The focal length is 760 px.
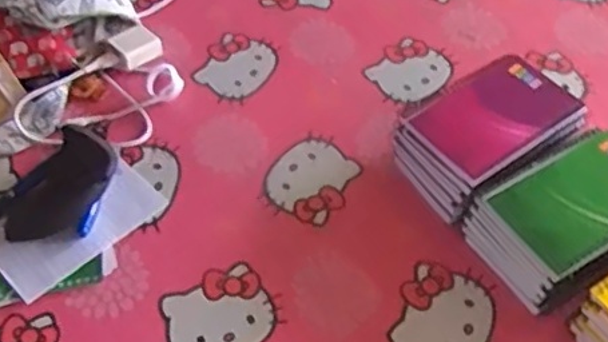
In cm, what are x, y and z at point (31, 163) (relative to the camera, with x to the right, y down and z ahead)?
(-23.3, -0.7, 65.9)

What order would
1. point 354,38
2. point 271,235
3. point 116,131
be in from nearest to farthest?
point 271,235, point 116,131, point 354,38

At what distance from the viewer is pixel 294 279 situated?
0.584 m

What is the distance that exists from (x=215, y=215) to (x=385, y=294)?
0.151 meters

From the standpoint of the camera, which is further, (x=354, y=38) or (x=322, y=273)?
(x=354, y=38)

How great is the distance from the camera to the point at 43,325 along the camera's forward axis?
22.33 inches

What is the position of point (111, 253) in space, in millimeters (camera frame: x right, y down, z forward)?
(-149, 64, 598)

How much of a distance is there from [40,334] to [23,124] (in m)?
0.200

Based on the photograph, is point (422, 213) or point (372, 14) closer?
point (422, 213)

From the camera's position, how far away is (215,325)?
1.844 ft

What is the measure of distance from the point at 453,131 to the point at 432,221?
0.074 meters

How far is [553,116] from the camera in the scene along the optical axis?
61.2 centimetres

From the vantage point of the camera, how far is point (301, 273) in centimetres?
58.7

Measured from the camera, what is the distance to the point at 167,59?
0.720 meters

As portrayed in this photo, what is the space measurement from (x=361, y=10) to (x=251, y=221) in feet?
0.915

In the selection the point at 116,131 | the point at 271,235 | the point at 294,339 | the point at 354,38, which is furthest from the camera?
the point at 354,38

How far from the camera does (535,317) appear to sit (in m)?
0.553

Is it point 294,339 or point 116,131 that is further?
point 116,131

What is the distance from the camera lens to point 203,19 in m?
0.771

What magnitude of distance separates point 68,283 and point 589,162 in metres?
0.409

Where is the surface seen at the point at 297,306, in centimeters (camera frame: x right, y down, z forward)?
(-0.5, 10.1, 57.0)

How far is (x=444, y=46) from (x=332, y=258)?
0.264 metres

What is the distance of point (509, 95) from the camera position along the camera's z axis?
618 millimetres
